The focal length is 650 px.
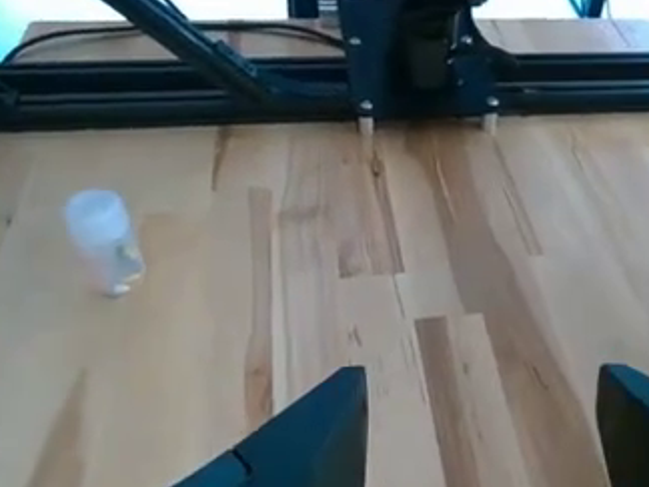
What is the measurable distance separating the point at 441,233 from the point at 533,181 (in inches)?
3.91

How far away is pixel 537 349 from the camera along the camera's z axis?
1.260 ft

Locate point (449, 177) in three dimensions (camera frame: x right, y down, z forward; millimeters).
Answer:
(100, -52, 507)

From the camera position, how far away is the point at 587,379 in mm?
366

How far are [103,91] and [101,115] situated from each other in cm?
3.9

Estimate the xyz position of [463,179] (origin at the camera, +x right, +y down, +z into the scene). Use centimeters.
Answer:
(11.1, -5.0, 50.4)

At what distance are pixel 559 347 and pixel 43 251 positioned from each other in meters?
0.34

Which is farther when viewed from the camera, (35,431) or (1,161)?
(1,161)

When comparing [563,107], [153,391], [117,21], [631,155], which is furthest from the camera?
[117,21]

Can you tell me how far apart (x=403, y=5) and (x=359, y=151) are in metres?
0.12

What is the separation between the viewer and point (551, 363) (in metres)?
0.38

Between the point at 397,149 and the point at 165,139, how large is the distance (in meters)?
0.19

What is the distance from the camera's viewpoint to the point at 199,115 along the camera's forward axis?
1.838 ft

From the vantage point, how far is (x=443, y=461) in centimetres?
33.5

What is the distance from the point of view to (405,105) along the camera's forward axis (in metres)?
0.54

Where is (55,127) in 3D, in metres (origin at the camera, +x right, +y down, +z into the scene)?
(-0.209, -0.091, 0.560)

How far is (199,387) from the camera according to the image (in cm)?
37.8

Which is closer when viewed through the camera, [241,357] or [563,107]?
[241,357]

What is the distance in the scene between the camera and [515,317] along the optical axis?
403 millimetres

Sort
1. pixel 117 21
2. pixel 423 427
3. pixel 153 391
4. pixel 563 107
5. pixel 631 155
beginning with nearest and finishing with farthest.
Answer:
pixel 423 427 → pixel 153 391 → pixel 631 155 → pixel 563 107 → pixel 117 21

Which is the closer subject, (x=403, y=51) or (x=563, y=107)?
(x=403, y=51)

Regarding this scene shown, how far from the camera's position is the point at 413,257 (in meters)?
0.45

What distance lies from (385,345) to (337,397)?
0.31m
